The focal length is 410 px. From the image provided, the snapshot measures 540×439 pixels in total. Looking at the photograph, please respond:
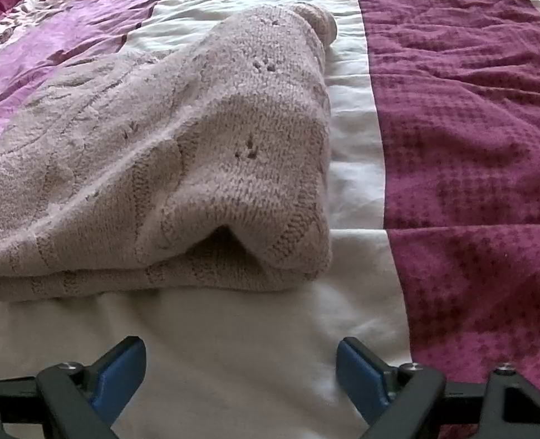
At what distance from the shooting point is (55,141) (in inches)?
9.00

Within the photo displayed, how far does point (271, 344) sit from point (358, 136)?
126 mm

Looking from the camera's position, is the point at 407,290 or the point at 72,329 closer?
the point at 407,290

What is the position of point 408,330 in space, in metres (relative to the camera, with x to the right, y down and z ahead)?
(0.056, 0.043, 0.155)

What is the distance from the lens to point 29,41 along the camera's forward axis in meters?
0.702

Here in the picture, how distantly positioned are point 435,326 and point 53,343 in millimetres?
183

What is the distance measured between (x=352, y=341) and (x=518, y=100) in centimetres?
20.8

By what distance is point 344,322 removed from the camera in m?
0.164

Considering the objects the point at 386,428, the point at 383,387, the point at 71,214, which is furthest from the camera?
the point at 71,214

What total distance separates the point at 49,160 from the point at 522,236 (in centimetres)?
24.7

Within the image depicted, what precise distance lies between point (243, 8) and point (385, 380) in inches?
17.91

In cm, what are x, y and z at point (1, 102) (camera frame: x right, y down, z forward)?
(-35.0, -16.3, 45.4)

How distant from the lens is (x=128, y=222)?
0.169 metres

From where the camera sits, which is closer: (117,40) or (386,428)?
(386,428)

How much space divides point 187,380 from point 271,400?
0.120 feet

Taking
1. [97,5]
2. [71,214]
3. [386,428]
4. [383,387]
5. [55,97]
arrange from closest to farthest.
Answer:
1. [386,428]
2. [383,387]
3. [71,214]
4. [55,97]
5. [97,5]

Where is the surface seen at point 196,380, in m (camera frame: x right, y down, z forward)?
(-0.030, 0.066, 0.161)

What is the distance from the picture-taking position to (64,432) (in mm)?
58

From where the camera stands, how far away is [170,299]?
0.617ft

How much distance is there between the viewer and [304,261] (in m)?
0.157

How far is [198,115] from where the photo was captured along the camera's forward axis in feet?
0.551

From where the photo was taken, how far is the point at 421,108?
231 mm
